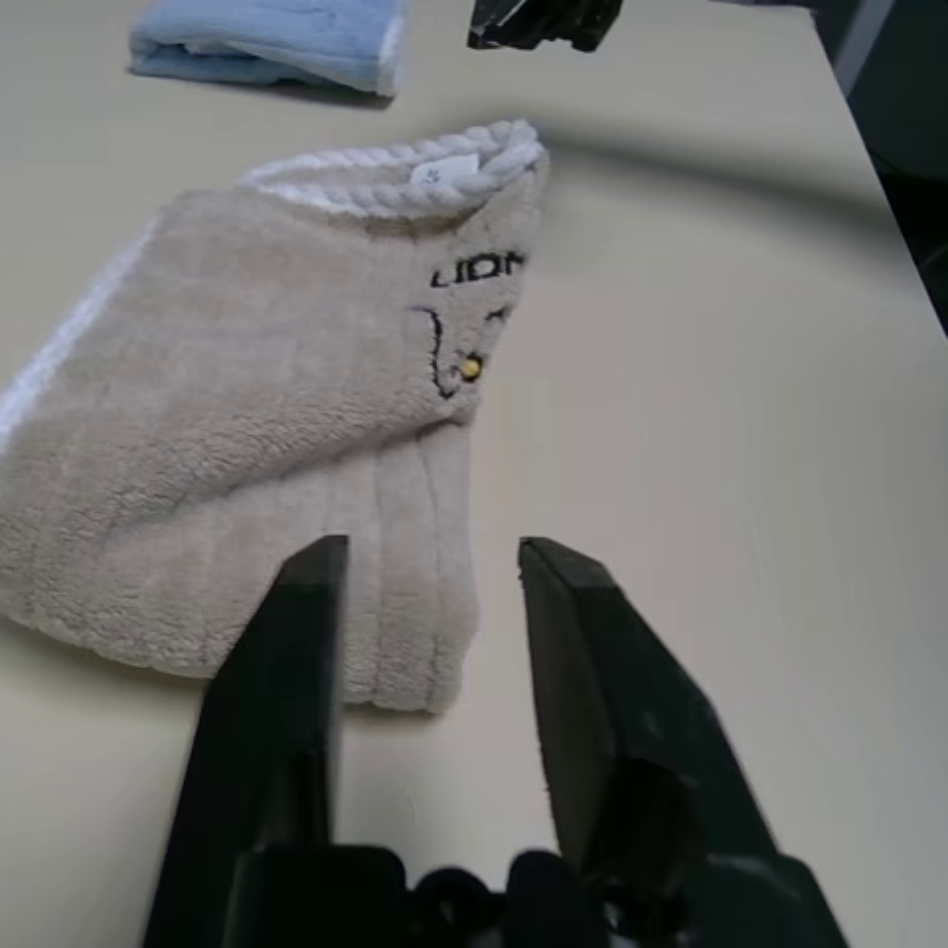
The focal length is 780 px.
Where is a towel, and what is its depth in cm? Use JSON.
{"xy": [261, 386], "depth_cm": 19.0}
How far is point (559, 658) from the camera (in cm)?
9.9
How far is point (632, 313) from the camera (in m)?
0.306
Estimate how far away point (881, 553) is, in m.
0.227
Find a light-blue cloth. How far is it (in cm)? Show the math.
Position in the image: (212, 40)
Edges: (131, 48), (397, 48)
Size in pixels = 397 − 131 = 266 px
Actual size ≈ 15.7 cm
Distance from the camera = focal length × actual size / size in pixels = 780 × 15.7 / 266 = 46.0 cm
